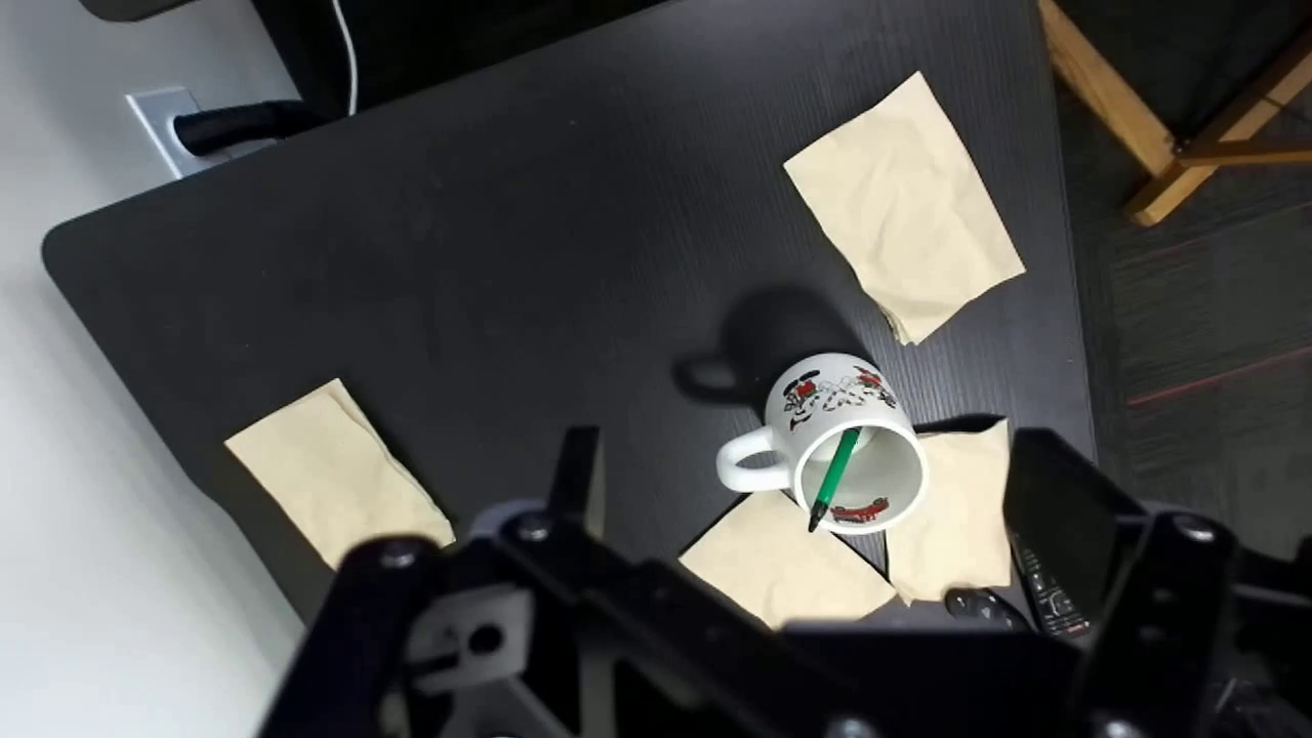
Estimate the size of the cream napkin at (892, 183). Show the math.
Real size ≈ 16.1 cm
Edge pixels: (850, 120), (971, 300)
Size in the image = sqrt((971 - 850)^2 + (300 - 120)^2) = 217 px
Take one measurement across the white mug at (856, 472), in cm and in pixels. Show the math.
Real size ≈ 12.6 cm
Edge pixels: (767, 398), (906, 514)
Size in the image = sqrt((906 - 767)^2 + (514 - 398)^2) = 181 px
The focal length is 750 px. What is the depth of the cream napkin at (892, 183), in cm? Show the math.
Depth = focal length * real size / size in the image = 750 * 16.1 / 217 = 55.6 cm
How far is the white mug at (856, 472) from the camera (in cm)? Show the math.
Depth = focal length * real size / size in the image = 750 * 12.6 / 181 = 52.2 cm
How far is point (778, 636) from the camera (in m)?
0.089
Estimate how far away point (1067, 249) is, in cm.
54.3
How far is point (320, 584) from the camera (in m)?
0.649
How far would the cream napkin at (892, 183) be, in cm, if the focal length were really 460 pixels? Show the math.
Depth = focal length * real size / size in the image = 460 * 16.1 / 217 = 34.1 cm
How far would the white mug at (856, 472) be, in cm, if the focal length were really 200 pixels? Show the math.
Depth = focal length * real size / size in the image = 200 * 12.6 / 181 = 13.9 cm
